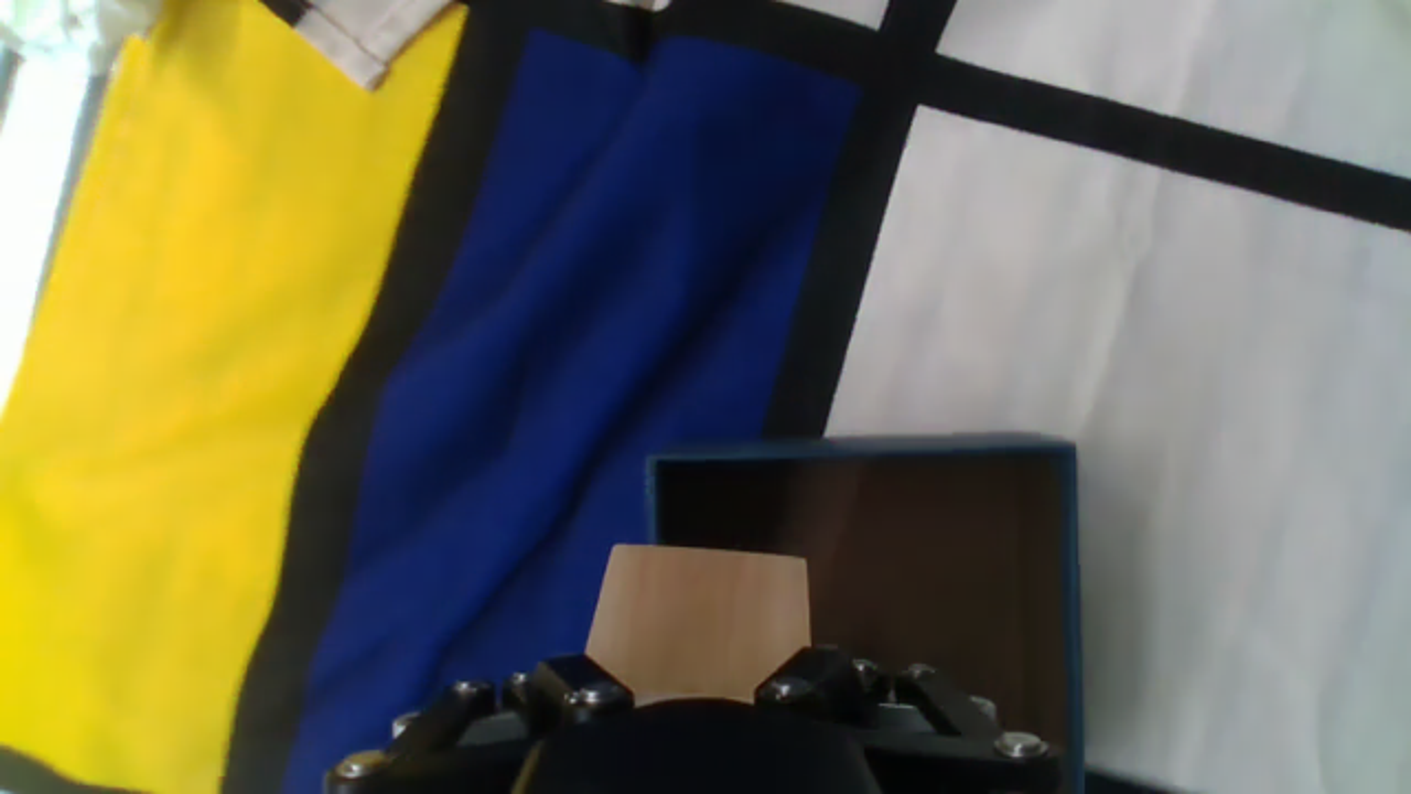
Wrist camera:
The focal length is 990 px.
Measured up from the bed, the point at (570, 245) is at two centimetres.
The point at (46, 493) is zero centimetres above the bed.
